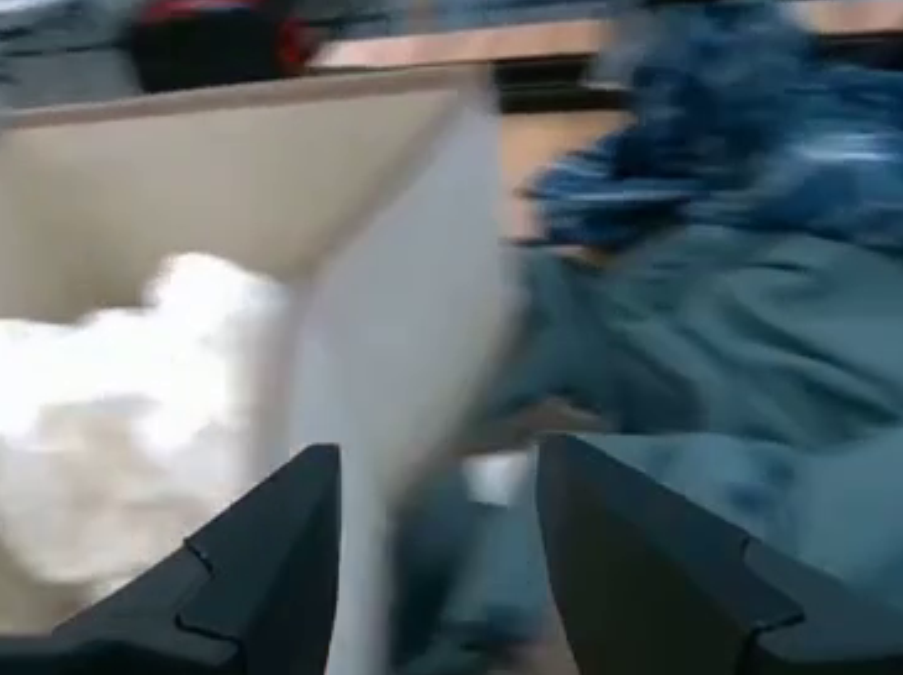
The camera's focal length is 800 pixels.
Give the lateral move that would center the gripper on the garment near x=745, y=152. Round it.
right: 0.19 m
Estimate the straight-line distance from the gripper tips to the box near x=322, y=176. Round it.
0.30 m
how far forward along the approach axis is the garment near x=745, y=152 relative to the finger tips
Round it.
0.36 m
